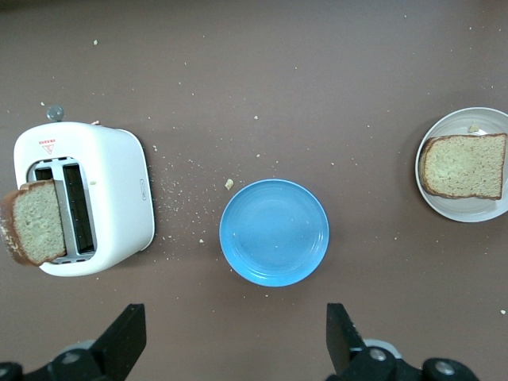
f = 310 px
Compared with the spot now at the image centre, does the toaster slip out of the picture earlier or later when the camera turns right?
earlier
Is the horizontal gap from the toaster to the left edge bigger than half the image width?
no
